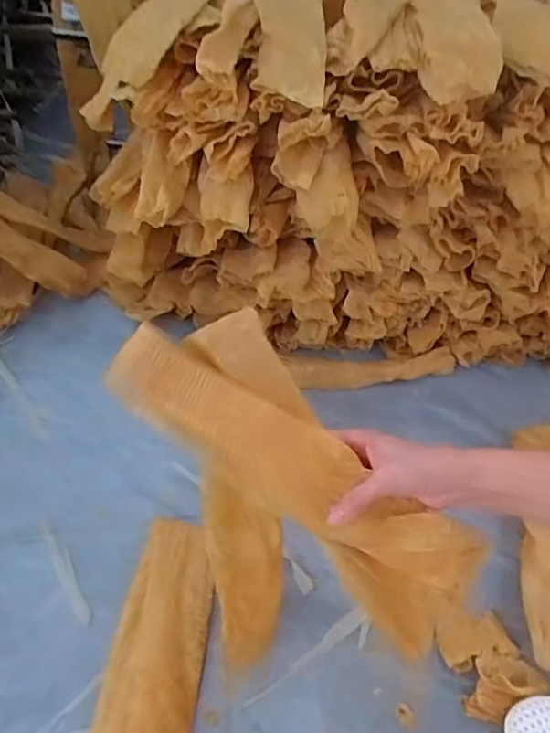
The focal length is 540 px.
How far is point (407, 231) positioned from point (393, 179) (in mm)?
73

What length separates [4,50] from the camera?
3.606ft

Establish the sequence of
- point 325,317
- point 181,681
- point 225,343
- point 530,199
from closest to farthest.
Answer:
point 225,343, point 181,681, point 530,199, point 325,317

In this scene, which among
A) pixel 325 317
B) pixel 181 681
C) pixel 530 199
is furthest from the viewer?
pixel 325 317

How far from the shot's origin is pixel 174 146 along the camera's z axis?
639 mm

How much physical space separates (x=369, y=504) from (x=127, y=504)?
1.180 ft

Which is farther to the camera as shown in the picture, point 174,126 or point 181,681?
point 174,126

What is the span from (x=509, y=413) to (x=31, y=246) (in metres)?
0.748

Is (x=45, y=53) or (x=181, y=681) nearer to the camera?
(x=181, y=681)

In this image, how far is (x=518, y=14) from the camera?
58.2cm

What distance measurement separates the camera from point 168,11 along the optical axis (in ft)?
2.074

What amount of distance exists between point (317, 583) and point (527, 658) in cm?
23.1

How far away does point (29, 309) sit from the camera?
2.804 ft

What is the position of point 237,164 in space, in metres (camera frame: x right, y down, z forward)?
(-0.043, -0.236, 0.627)

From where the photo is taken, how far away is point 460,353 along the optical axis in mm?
788

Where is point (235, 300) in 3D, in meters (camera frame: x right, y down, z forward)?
(-0.058, -0.097, 0.787)

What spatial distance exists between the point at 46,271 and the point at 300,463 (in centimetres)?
58.6

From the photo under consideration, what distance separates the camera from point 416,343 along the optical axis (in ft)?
2.577

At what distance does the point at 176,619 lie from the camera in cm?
56.6

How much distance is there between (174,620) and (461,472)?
34.2 centimetres

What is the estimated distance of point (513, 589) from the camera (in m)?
0.628

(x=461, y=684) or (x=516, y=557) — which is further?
(x=516, y=557)

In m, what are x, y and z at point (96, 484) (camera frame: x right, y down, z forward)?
(-0.230, 0.152, 0.692)
